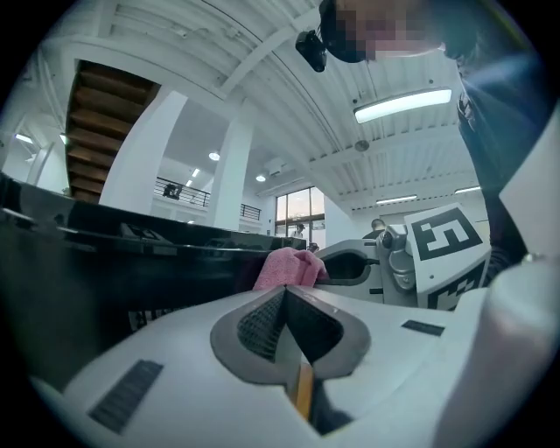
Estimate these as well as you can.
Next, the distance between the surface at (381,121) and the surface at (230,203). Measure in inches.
It comes to 90.3 inches.

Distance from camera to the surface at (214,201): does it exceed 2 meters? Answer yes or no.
no

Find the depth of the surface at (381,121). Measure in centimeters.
About 136.5 centimeters.

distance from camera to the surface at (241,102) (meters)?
It's roughly 1.258 meters from the lens.

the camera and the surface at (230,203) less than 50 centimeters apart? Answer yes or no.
no

